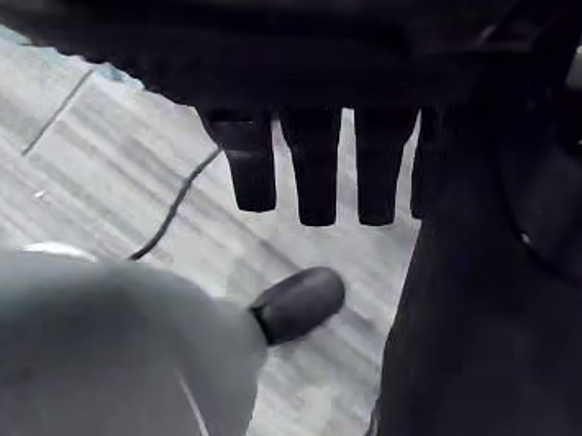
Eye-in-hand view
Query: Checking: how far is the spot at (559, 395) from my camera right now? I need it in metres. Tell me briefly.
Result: Looking through the camera, the spot at (559, 395) is about 0.059 metres away.
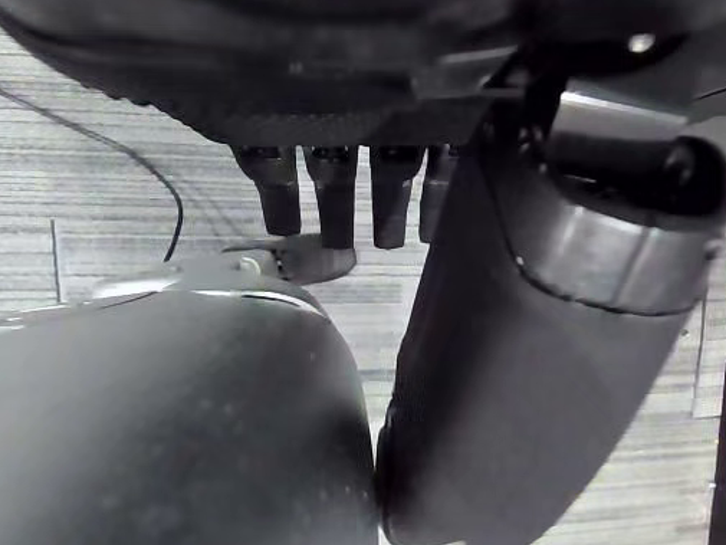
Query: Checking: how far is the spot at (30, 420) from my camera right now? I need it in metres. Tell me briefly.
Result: Looking through the camera, the spot at (30, 420) is about 0.070 metres away.
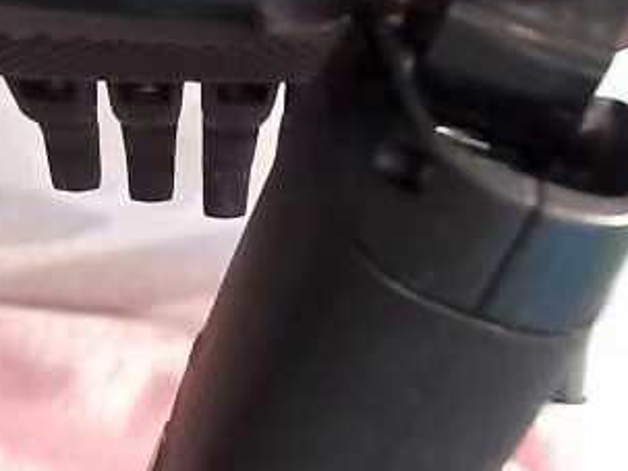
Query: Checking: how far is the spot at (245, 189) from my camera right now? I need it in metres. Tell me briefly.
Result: Looking through the camera, the spot at (245, 189) is about 0.178 metres away.
